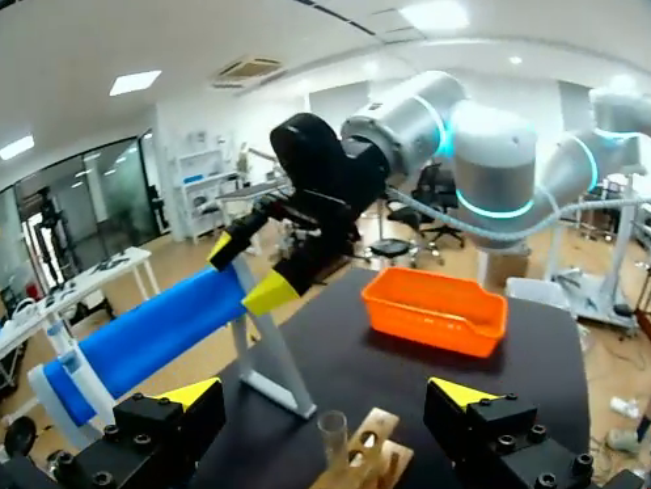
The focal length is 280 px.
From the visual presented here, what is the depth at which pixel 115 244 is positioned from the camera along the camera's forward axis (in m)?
4.45

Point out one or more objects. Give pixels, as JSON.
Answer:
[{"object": "test tube", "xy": [333, 434]}]

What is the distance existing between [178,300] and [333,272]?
92.26 inches

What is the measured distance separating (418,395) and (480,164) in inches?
14.26

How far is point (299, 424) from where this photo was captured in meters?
0.37

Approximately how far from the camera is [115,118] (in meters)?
3.60

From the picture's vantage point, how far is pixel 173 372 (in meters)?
1.48

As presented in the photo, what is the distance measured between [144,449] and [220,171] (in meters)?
5.28

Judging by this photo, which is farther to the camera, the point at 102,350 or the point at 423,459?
the point at 423,459

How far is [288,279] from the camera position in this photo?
7.77 inches

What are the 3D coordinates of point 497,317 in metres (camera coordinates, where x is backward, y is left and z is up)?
(-0.498, -0.368, -0.145)

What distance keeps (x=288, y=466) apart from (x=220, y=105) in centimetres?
564.0

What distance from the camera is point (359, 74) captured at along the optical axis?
14.759 feet

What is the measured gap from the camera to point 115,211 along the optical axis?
4425 millimetres

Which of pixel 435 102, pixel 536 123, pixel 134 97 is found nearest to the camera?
pixel 435 102

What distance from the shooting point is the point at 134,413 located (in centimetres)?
6.5

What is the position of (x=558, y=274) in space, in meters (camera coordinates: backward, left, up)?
(-1.776, -2.020, -0.178)

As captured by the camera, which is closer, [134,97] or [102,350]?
[102,350]
